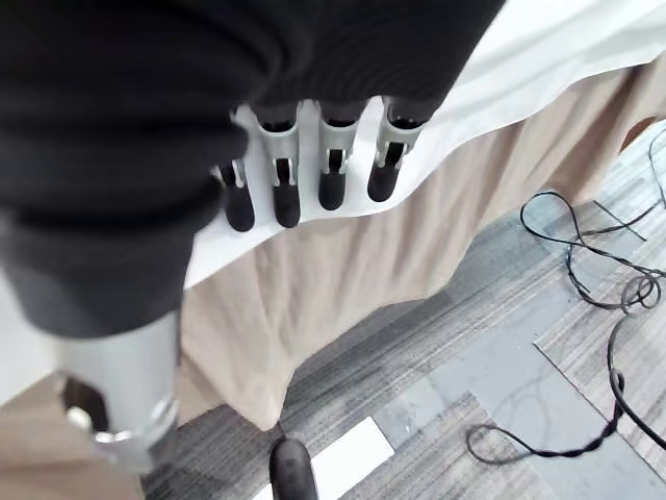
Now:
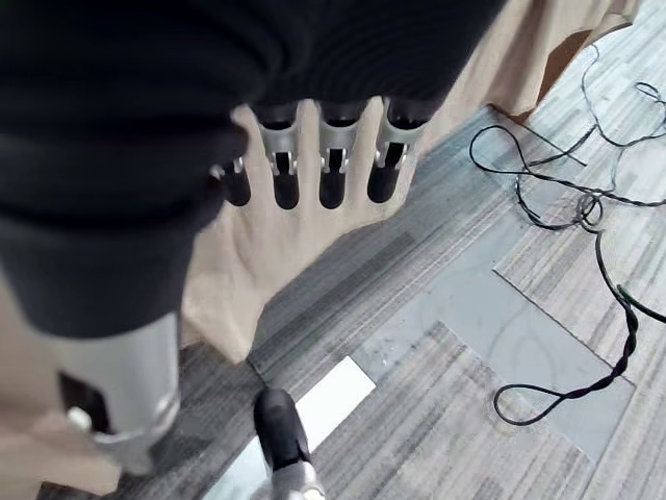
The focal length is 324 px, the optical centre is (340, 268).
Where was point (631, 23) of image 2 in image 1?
out of view
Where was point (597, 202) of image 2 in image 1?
on the gripper
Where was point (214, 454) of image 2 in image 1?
out of view
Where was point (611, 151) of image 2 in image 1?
out of view
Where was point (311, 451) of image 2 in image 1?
out of view
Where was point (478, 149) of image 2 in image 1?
on the gripper
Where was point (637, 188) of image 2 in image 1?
out of view
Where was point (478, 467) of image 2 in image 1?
out of view
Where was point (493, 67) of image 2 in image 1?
on the gripper
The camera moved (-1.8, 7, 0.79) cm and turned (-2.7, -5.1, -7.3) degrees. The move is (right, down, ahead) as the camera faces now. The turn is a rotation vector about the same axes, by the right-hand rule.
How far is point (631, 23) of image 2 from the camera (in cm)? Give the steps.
Same point in image 1: out of view, so can't triangulate
Estimated depth ≈ 3.9 cm
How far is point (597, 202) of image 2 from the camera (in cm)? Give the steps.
Same point in image 1: it moves with the camera, so can't triangulate
Estimated depth ≈ 5.0 cm
